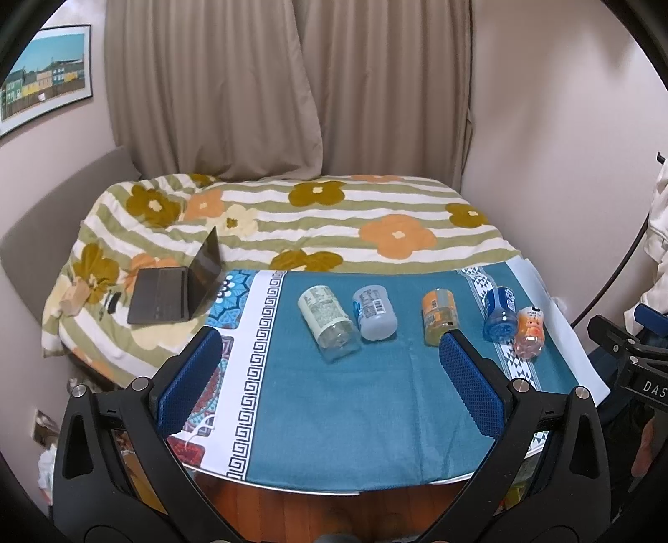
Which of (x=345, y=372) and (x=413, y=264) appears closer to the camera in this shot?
(x=345, y=372)

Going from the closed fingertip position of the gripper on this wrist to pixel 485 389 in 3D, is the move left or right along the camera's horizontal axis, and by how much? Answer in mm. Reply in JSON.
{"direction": "right", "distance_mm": 53}

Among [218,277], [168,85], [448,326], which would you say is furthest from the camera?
[168,85]

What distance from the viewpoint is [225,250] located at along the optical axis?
2.960 feet

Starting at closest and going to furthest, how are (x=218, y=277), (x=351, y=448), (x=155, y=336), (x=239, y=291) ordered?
(x=351, y=448) < (x=239, y=291) < (x=155, y=336) < (x=218, y=277)

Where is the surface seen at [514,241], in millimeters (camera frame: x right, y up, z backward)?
(873, 69, -998)

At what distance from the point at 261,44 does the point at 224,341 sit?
1.323 meters

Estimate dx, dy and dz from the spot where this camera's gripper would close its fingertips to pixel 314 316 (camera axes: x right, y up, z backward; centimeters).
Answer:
(-2.5, -5.5, -24.8)

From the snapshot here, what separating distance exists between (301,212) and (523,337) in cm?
93.9

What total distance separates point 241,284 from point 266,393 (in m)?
0.245

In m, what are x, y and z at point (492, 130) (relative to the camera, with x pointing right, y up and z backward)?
(0.848, 0.657, -1.040)

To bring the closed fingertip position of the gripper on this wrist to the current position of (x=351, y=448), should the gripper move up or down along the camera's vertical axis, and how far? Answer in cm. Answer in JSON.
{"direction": "down", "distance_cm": 21.4}

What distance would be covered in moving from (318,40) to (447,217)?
1.085 meters

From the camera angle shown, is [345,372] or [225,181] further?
[225,181]

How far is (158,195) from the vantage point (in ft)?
3.617

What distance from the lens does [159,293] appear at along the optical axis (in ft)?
2.325

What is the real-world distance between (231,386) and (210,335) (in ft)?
0.996

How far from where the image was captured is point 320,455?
0.257m

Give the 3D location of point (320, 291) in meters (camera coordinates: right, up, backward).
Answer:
(-0.018, -0.057, -0.408)

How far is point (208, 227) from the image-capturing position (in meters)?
1.020

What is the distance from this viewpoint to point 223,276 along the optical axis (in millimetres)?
788

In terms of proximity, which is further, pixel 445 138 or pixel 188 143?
pixel 445 138

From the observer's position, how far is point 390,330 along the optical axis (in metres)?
0.386

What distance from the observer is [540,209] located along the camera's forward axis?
31.69 inches

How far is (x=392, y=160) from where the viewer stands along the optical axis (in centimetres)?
146.9

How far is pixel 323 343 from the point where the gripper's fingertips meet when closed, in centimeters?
25.6

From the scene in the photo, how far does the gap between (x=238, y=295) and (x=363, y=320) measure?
0.834 feet
